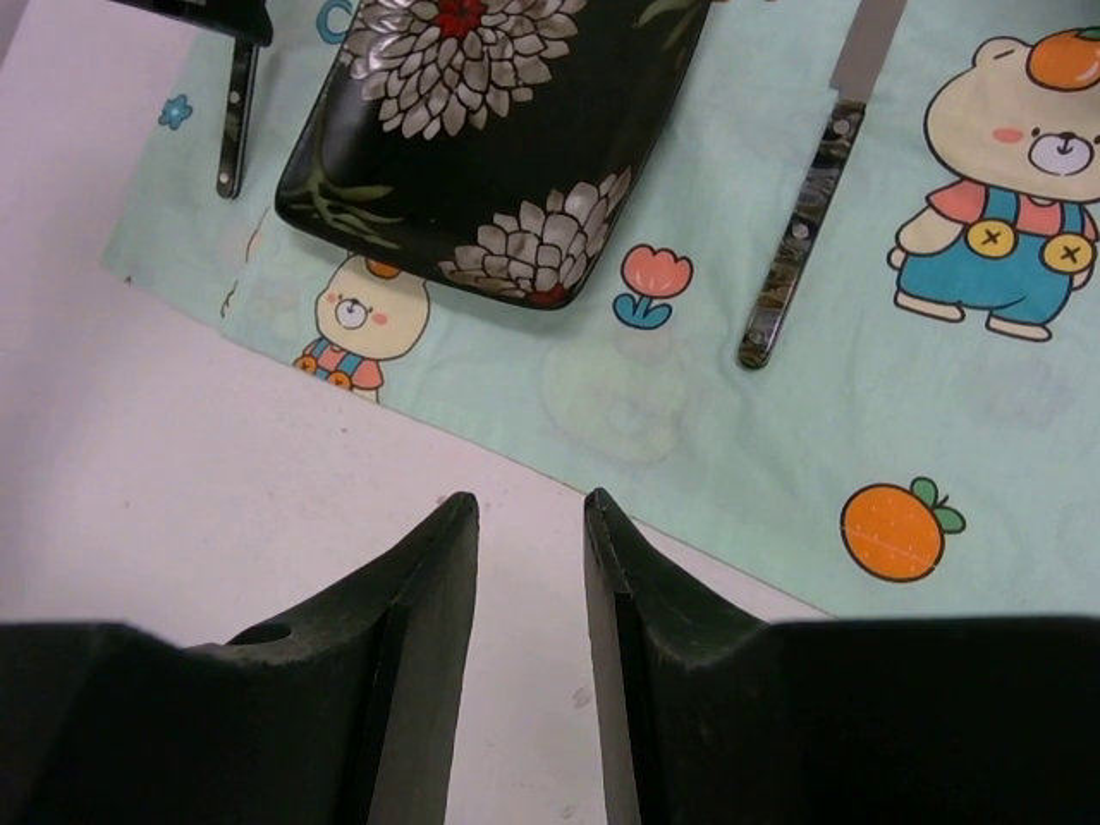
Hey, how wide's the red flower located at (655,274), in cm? 3.1
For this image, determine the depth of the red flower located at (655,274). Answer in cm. 29.7
